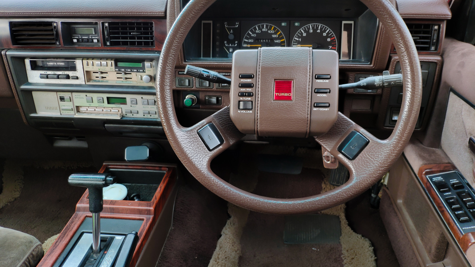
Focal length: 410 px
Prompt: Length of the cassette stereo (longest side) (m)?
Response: 0.208

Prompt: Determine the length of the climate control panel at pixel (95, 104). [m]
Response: 0.205

